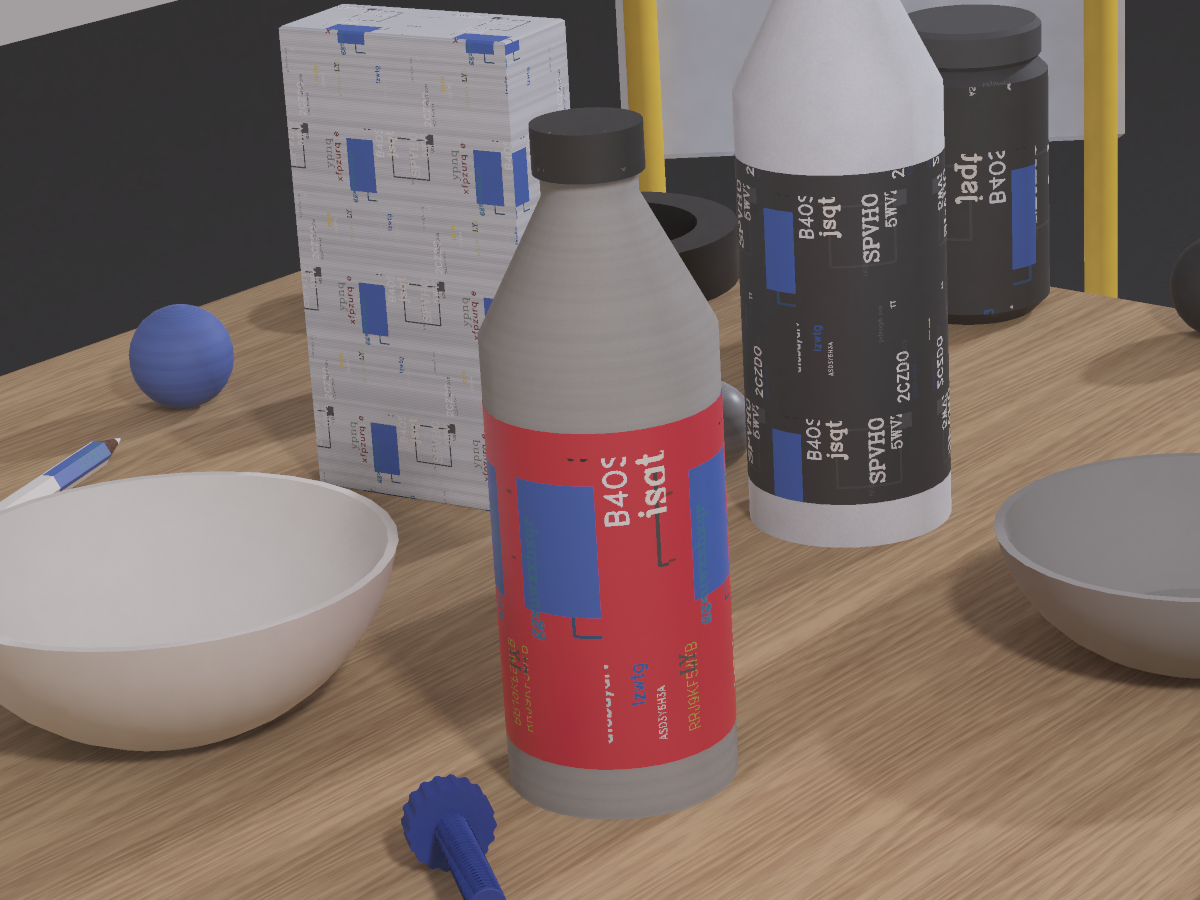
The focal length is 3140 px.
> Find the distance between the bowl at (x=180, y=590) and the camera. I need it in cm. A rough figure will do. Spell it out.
ninety-eight centimetres
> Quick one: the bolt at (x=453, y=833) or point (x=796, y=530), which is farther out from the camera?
point (x=796, y=530)
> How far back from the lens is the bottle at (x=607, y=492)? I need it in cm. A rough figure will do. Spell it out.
eighty-two centimetres
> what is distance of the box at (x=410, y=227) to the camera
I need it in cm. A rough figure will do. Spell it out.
one hundred six centimetres
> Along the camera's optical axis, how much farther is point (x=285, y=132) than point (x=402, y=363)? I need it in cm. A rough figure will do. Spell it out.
four hundred forty-six centimetres
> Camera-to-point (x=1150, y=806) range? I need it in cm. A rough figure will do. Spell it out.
eighty-four centimetres
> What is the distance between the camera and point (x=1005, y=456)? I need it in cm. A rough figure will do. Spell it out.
one hundred ten centimetres
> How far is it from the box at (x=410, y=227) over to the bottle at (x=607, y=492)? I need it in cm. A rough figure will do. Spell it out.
twenty-six centimetres
